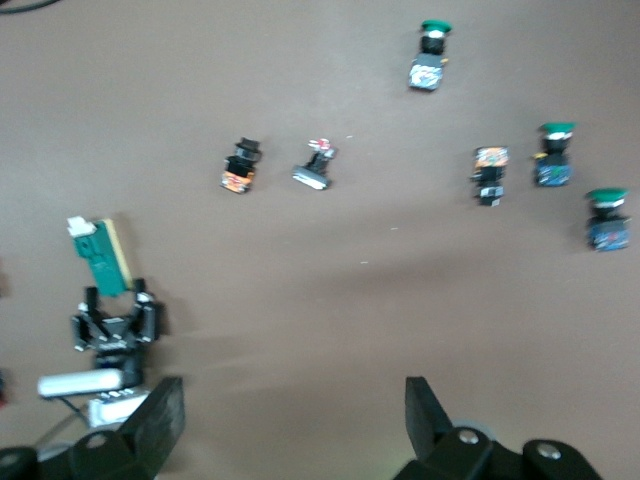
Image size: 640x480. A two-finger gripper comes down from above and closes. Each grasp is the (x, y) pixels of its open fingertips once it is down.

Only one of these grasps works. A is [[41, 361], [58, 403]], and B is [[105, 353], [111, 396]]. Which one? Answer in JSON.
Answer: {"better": "B", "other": "slips"}

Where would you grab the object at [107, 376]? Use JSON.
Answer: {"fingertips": [[81, 359], [103, 393]]}

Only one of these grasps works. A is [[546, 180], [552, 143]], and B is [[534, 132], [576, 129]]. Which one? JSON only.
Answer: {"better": "B", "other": "too_narrow"}

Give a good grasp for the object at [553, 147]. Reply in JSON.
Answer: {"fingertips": [[528, 154], [573, 153]]}

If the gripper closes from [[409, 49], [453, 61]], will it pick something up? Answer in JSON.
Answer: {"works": true}

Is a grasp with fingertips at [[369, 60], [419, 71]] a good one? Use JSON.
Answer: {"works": false, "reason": "finger_hits_object"}

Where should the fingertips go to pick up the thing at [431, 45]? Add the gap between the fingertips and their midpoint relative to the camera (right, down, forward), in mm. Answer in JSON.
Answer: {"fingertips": [[406, 54], [452, 62]], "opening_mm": 59, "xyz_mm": [137, -235, 493]}

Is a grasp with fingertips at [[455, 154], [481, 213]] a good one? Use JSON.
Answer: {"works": false, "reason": "slips"}

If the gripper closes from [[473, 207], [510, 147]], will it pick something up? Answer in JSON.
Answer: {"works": true}

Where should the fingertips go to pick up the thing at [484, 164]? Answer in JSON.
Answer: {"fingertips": [[465, 176], [506, 177]]}

